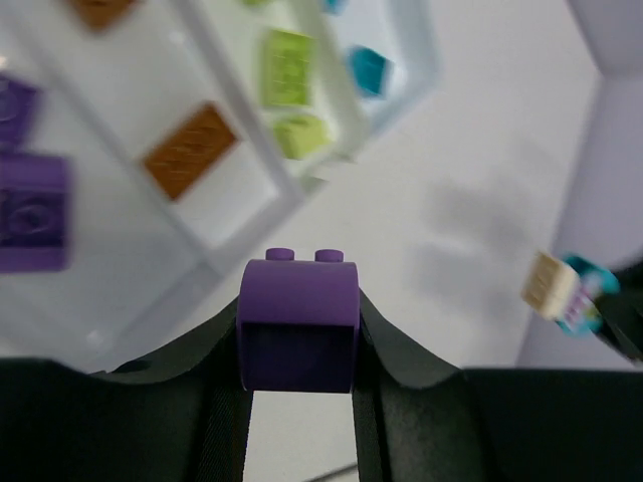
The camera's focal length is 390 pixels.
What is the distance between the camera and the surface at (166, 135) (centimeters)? 24.2
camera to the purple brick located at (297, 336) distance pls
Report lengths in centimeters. 10.0
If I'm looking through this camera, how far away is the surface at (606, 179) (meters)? 0.754
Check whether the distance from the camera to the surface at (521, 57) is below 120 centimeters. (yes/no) yes
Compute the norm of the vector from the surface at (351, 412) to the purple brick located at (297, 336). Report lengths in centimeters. 38.8
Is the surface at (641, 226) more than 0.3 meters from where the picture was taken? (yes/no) yes
